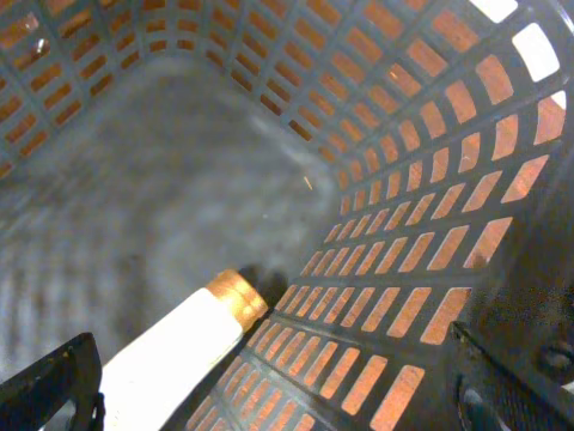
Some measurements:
Query: So how far away from us is the surface at (113, 171) in this picture? In millimeters, please. No need to be exact. Number only.
Result: 325
Query: Which is farther from the spot the photo was taken from, the surface at (385, 388) or the surface at (342, 347)?
Result: surface at (342, 347)
Query: What's the z-distance of the surface at (507, 214) from the camera? In millimeters, please. No need to be exact. Number only.
Result: 167
Query: Judge whether the surface at (193, 232) lies more than 500 mm away from the camera.
Result: No.
Query: Give the depth of the surface at (413, 305) relative to the camera. In millimeters, please. No need to be exact. Number only.
Result: 174
Query: what is distance between the surface at (413, 305) and the surface at (342, 347)
In millimeters, please. No need to be exact. Number only.
Result: 44
Query: So how far away from us is the surface at (525, 50) in this picture? In millimeters, please. No need to be exact. Number only.
Result: 194
